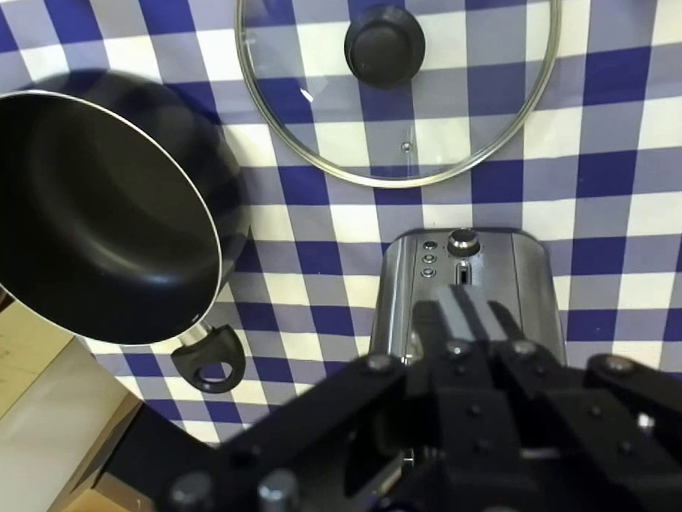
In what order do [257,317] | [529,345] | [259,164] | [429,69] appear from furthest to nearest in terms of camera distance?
[257,317] → [259,164] → [429,69] → [529,345]

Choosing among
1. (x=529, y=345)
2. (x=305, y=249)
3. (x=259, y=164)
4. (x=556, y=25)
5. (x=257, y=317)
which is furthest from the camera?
(x=257, y=317)

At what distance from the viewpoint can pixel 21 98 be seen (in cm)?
44.2

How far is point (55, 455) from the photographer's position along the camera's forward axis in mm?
1188

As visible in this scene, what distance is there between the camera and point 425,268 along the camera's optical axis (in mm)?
460

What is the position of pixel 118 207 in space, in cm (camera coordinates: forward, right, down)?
(57.6, -23.0, -5.0)

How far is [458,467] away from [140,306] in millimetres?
529

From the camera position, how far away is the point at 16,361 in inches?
79.91

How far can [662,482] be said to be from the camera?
78 millimetres

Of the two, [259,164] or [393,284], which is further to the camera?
[259,164]

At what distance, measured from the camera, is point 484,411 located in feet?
0.319

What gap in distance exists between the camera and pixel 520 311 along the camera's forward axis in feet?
1.291

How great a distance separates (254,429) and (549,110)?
0.411 meters

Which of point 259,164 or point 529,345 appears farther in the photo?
point 259,164

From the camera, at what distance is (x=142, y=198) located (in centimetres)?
57.0

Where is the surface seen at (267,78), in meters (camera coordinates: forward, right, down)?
(0.471, -0.062, -0.150)

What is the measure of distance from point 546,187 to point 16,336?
6.614ft

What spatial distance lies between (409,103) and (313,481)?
0.401 meters

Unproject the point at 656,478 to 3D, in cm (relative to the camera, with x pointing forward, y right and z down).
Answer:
(8.0, 4.7, 3.3)

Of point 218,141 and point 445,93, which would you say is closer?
point 445,93

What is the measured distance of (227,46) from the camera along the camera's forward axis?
1.523 feet

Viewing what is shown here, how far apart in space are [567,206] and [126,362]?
0.557m

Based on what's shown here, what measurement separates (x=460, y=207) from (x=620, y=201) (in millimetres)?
133
